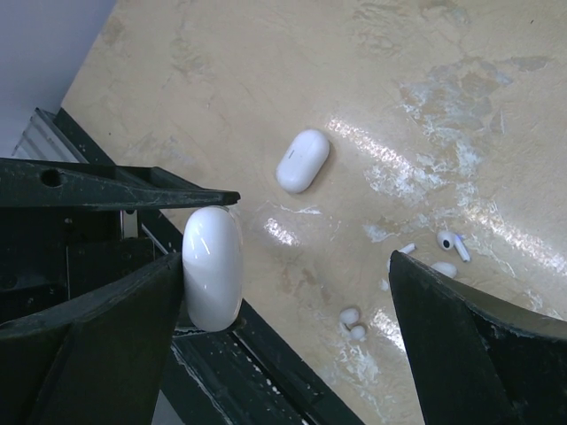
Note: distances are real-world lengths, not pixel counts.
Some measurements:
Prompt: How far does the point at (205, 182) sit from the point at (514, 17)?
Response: 34.2 cm.

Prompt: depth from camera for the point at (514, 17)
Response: 29.3 cm.

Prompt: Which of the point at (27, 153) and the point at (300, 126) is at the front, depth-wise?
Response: The point at (300, 126).

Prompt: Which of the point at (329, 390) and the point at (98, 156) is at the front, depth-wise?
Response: The point at (329, 390).

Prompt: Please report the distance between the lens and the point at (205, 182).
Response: 41.7 cm.

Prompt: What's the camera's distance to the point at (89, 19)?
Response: 55.9 cm.

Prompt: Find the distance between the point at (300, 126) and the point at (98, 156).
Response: 32.8 cm.

